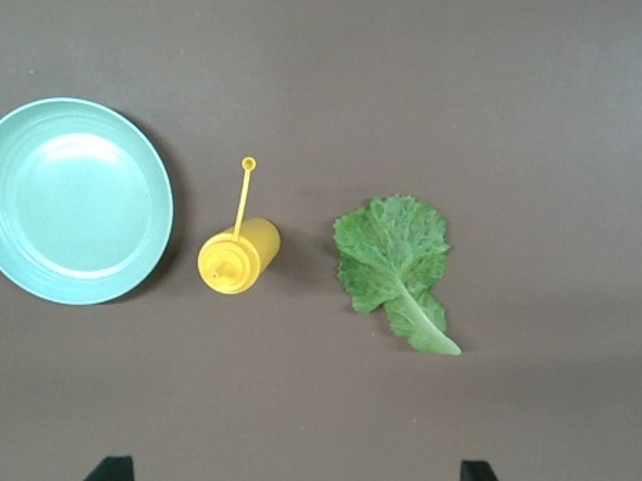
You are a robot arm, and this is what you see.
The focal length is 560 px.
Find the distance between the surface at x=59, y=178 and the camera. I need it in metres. 0.559 metres.
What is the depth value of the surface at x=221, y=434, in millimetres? 591 millimetres.
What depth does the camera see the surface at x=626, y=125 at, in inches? 21.0 inches.
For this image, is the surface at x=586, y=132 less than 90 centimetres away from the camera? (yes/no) Yes.
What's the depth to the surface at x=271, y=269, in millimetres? 567 millimetres.
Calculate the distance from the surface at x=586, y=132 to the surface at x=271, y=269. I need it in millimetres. 339 millimetres.
